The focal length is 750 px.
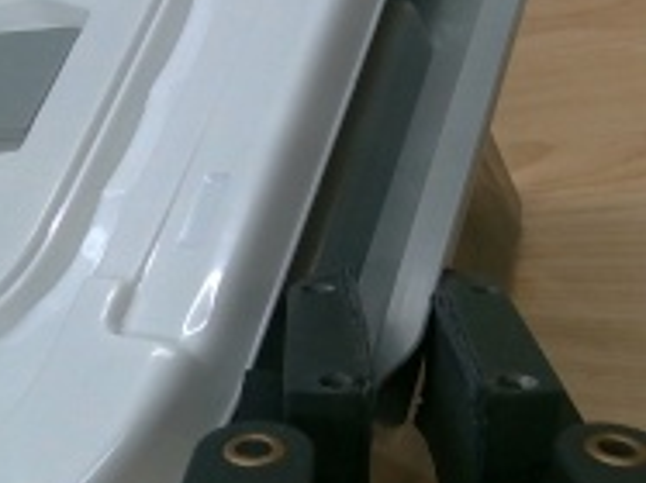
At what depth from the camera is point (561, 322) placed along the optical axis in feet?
0.68

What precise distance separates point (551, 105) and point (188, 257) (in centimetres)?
18.5

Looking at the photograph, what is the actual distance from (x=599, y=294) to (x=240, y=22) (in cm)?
13.0

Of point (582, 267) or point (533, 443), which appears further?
point (582, 267)

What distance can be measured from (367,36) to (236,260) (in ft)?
0.15

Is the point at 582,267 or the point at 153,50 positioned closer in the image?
the point at 153,50

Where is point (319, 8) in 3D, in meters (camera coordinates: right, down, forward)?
(0.000, -0.034, 0.113)

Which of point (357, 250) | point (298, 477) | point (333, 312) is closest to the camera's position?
point (298, 477)

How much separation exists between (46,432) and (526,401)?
0.192ft

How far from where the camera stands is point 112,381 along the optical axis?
3.61 inches

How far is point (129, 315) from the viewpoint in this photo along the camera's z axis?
97mm

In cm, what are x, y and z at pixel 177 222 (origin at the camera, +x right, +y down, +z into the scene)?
(-2.0, -0.2, 10.4)

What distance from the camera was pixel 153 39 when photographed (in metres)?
0.14

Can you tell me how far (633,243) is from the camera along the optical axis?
0.685ft

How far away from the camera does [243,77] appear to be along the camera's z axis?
0.380 feet

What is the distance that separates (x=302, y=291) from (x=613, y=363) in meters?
0.13

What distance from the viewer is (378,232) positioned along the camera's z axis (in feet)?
0.40

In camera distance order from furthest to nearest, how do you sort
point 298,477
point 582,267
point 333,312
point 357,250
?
point 582,267 → point 357,250 → point 333,312 → point 298,477

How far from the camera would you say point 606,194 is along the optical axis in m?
0.22

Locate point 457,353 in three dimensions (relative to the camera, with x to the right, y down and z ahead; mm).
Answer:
(15, 13, 83)

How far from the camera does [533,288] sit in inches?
8.57

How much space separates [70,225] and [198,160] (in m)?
0.03

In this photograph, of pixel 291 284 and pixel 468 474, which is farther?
pixel 291 284
